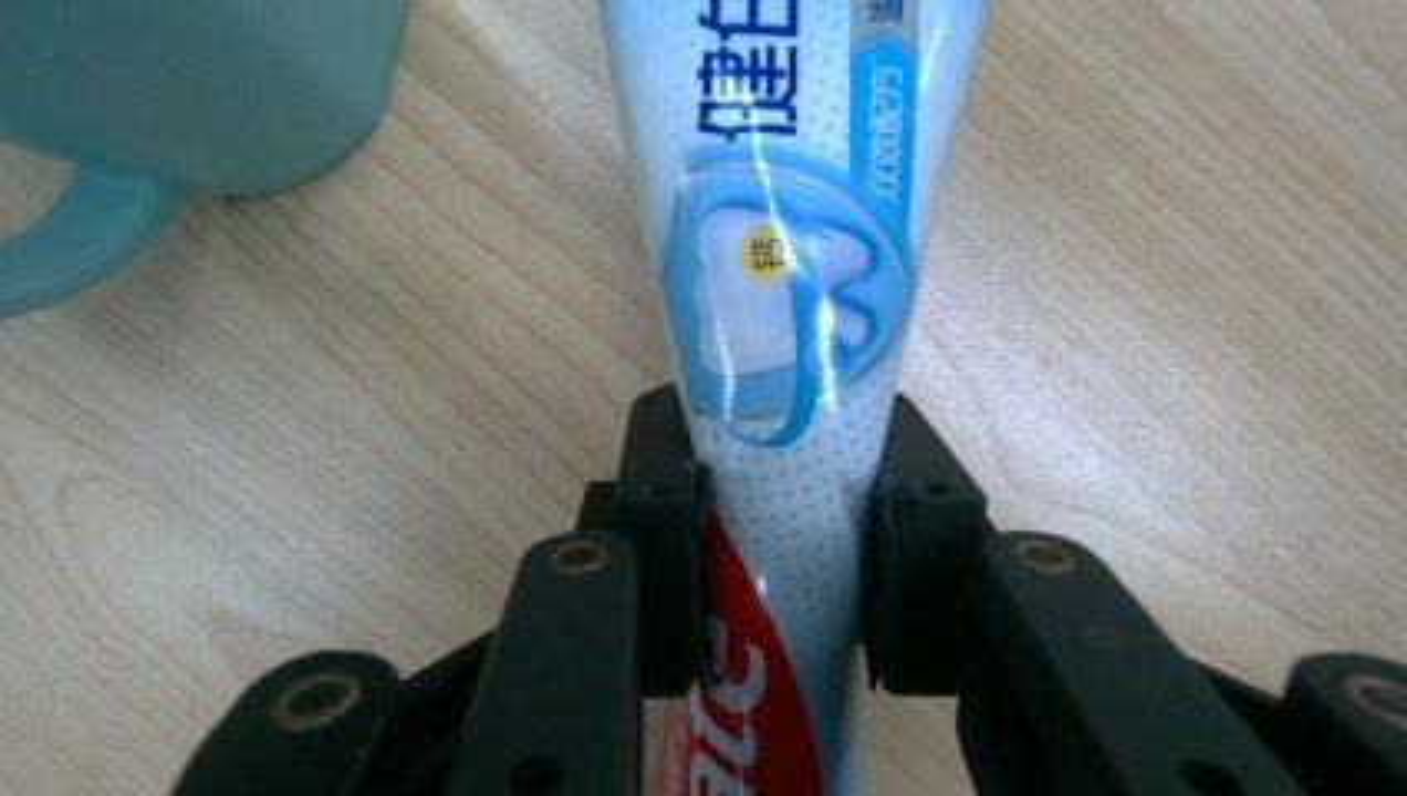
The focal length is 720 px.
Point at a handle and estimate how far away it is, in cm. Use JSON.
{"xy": [111, 213], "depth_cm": 12.3}
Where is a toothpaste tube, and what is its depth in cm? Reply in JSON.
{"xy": [788, 97], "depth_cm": 7.1}
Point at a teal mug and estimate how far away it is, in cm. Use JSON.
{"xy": [207, 97], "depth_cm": 11.0}
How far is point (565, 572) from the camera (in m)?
0.07
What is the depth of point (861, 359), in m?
0.08
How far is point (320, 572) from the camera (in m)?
0.14
